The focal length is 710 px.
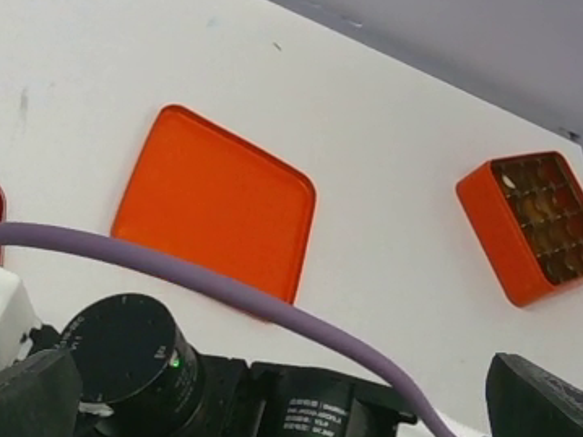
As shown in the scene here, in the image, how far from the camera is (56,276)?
581mm

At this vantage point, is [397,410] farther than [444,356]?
No

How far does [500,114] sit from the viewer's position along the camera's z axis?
3.494 feet

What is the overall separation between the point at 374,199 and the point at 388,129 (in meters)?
0.12

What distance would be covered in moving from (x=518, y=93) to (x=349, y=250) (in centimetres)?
49.2

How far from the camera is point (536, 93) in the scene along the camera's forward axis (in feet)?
3.61

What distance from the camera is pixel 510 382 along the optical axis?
128 mm

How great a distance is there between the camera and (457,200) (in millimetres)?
909

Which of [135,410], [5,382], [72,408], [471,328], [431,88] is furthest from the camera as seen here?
[431,88]

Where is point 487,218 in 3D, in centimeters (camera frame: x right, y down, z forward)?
(24.7, 0.1, 88.4)

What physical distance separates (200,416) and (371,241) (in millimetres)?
496

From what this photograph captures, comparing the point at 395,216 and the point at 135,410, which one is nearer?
the point at 135,410

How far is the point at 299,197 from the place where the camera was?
76.4cm

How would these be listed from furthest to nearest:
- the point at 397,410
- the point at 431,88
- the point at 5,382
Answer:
the point at 431,88 > the point at 397,410 > the point at 5,382

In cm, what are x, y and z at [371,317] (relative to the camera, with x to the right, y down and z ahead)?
(8.5, 10.6, 73.9)

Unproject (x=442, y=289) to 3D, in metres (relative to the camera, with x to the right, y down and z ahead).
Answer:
(0.177, 0.084, 0.817)

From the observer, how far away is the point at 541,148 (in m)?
1.08

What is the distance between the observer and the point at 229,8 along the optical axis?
0.85m

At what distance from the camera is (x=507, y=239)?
34.03 inches

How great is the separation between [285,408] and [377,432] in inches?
1.85

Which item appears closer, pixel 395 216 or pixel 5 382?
pixel 5 382

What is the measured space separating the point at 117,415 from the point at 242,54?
1.957ft

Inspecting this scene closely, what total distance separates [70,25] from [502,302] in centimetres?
58.1
